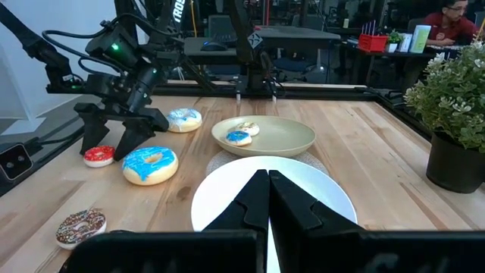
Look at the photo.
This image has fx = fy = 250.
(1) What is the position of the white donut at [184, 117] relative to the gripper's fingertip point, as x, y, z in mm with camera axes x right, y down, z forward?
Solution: (-144, -61, 419)
